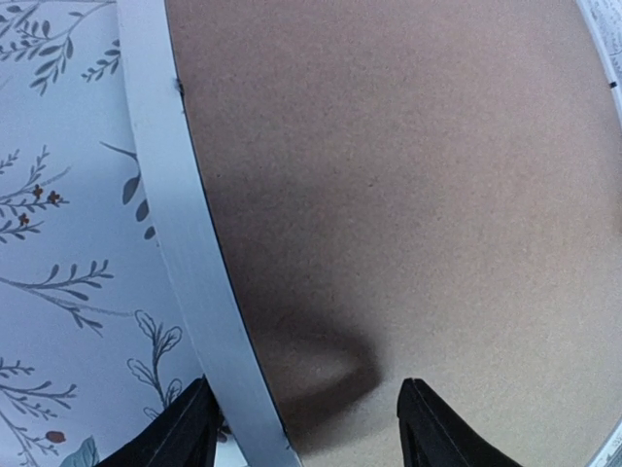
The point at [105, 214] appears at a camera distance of 0.087 meters.
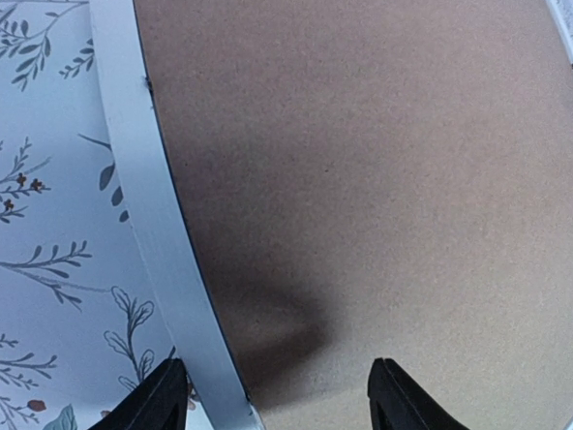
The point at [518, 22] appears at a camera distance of 0.157 meters.
